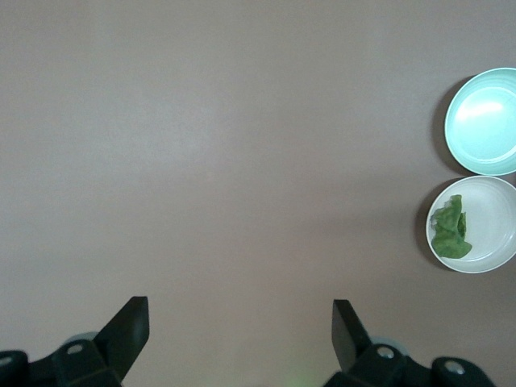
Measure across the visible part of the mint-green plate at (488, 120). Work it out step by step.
True span ≈ 18.8 cm
Edge pixels: (480, 73), (480, 174)
Apparent span = 174 - 73 = 101 px
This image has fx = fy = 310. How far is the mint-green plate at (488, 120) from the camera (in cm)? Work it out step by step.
Depth = focal length × true span / apparent span = 310 × 18.8 / 101 = 57.7 cm
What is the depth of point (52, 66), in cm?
61.3
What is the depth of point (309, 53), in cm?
59.7
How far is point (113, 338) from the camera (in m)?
0.12
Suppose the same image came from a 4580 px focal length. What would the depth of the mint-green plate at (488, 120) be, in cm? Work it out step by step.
Depth = focal length × true span / apparent span = 4580 × 18.8 / 101 = 852.5 cm
